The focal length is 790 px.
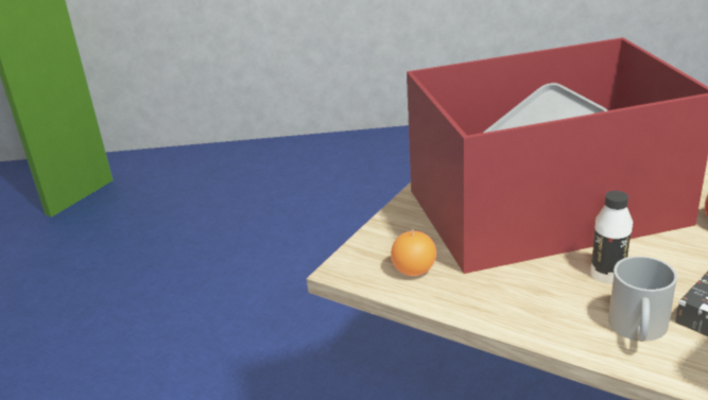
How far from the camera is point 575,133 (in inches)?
42.34

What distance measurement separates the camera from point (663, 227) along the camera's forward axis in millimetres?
1198

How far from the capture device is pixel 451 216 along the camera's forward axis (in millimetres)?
1157

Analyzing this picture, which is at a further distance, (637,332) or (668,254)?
(668,254)

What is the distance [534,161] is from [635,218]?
0.212 m

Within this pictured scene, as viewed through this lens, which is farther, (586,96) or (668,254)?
(586,96)

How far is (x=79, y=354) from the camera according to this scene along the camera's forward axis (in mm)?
2518

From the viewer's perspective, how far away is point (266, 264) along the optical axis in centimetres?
287.9

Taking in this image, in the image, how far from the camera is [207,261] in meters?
2.926

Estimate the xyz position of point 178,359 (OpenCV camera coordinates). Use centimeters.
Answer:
(-54.8, 49.8, 246.5)

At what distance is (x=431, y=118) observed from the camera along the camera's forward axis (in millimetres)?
1167

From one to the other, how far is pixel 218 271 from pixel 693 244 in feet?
6.495

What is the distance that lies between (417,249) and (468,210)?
9.2 centimetres

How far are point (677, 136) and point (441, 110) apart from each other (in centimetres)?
34.0

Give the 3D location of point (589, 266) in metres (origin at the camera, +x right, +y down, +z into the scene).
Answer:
(0.343, 0.097, 1.141)

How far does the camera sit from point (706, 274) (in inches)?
41.07
